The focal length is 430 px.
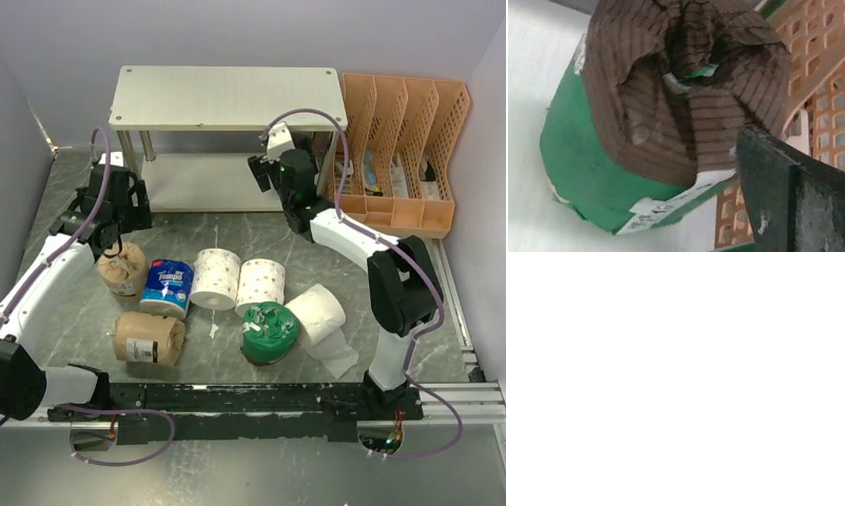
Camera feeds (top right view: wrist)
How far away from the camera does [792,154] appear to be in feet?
0.387

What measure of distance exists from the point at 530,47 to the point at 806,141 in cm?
27.5

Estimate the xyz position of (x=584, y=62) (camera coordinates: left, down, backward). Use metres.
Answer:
(0.042, -0.029, -0.195)

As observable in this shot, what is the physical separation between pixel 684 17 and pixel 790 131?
25.7 centimetres

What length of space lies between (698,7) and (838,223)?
149mm

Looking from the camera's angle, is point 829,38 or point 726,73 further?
point 829,38

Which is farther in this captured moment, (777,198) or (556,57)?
(556,57)

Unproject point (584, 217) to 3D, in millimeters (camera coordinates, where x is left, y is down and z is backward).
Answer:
(58, 57, -274)

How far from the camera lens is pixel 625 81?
7.31 inches

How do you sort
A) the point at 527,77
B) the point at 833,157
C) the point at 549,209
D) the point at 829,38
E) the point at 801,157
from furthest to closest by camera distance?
the point at 833,157
the point at 829,38
the point at 527,77
the point at 549,209
the point at 801,157

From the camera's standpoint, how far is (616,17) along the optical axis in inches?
7.69

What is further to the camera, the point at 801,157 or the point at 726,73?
the point at 726,73

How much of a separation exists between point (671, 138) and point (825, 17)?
0.678 feet

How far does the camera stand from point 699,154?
0.186 m

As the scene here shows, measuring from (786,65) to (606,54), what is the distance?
90 mm

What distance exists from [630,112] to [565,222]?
0.403 ft

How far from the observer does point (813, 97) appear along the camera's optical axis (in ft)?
1.508

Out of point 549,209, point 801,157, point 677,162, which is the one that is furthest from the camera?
point 549,209

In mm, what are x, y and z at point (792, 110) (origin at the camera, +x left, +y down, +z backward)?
(-86, -12, -337)

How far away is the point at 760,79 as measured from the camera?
20.8 cm

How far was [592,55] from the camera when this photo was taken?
0.617 feet

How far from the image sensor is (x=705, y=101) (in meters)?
0.193

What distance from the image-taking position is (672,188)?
0.191m
